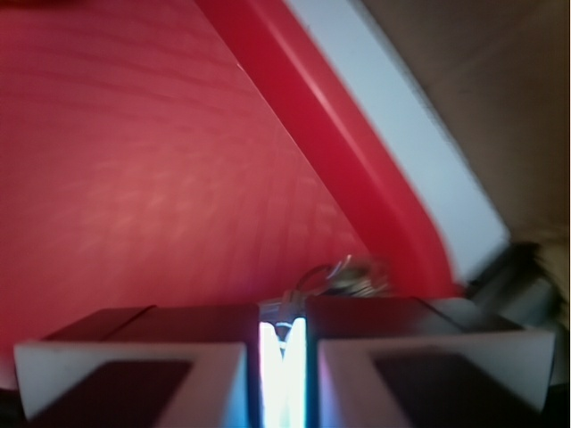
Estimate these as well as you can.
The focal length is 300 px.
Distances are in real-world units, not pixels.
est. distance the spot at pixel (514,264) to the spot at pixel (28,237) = 7.2 inches
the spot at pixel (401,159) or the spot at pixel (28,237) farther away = the spot at pixel (401,159)
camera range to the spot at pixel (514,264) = 4.7 inches
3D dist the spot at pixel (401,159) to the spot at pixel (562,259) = 2.9 inches
